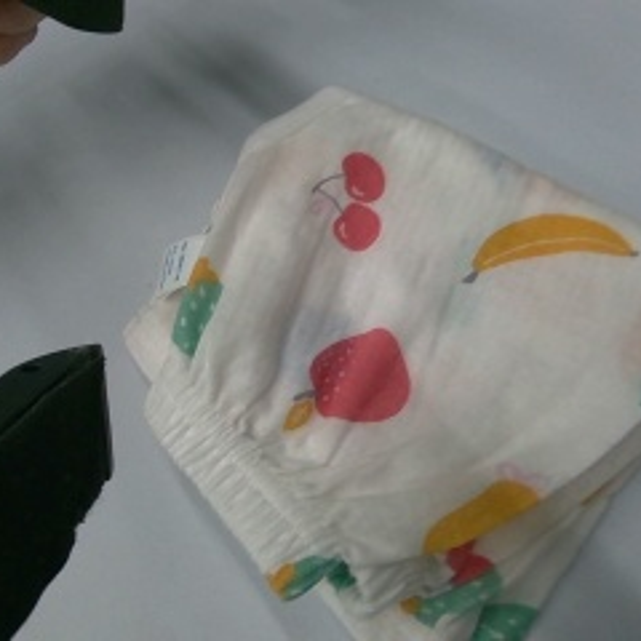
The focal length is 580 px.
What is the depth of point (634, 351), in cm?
15.1
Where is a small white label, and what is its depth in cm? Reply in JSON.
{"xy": [177, 260], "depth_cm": 21.4}
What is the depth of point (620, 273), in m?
0.160
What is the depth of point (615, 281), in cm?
16.0
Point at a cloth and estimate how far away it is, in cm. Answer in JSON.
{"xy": [423, 345], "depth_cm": 17.3}
